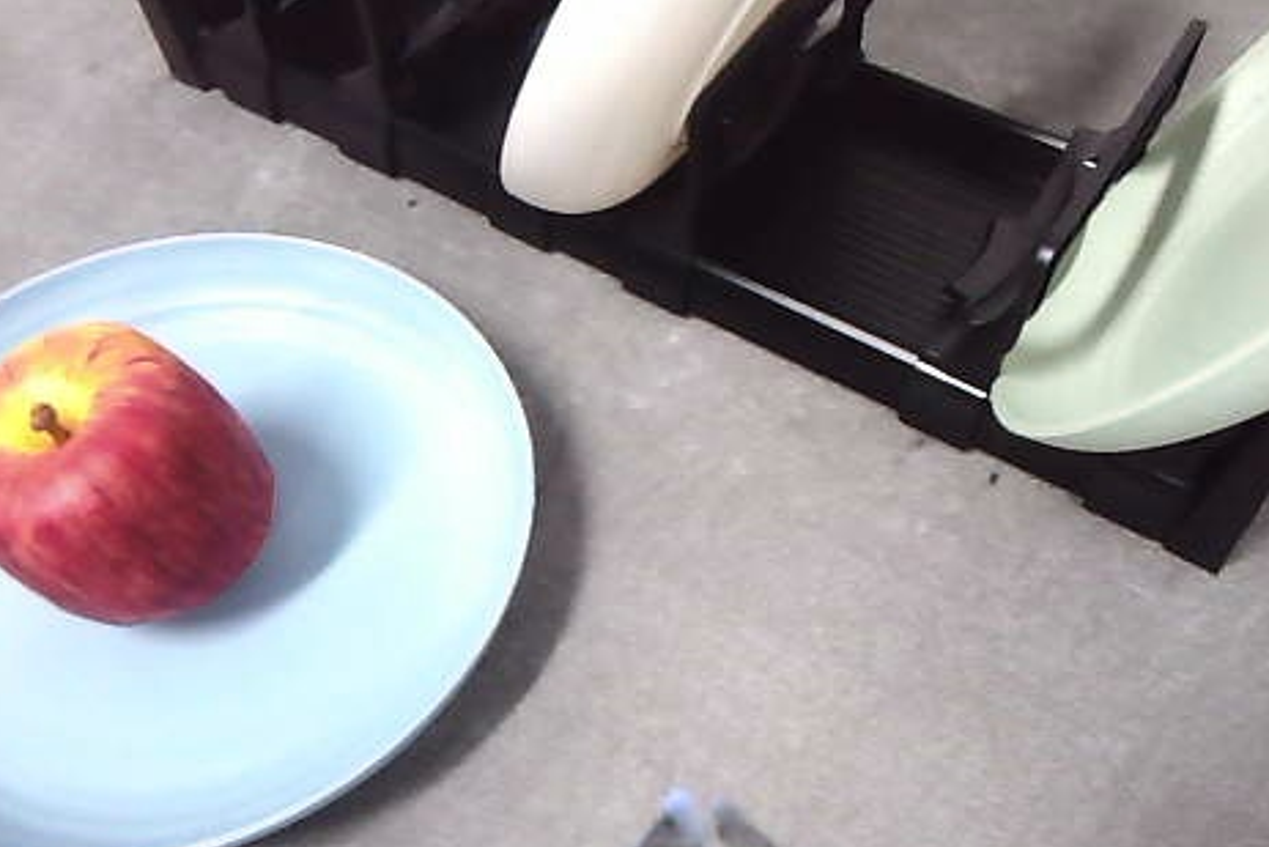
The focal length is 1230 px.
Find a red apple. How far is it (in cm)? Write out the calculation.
Position in the image: (108, 472)
Opposite edges: (10, 578), (206, 382)
Size in pixels = √((206 − 10)² + (578 − 382)²) = 277 px
True size ≈ 6.6 cm
Distance from the camera = focal length × true size ÷ size in pixels = 1230 × 6.6 ÷ 277 = 29.3 cm
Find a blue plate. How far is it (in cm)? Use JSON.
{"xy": [354, 577], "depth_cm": 34.5}
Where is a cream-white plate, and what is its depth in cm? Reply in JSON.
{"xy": [623, 58], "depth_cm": 27.0}
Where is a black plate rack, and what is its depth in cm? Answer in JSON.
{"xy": [848, 209], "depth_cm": 41.0}
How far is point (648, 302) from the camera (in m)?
0.398
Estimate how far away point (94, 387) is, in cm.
29.5
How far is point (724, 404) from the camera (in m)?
0.378
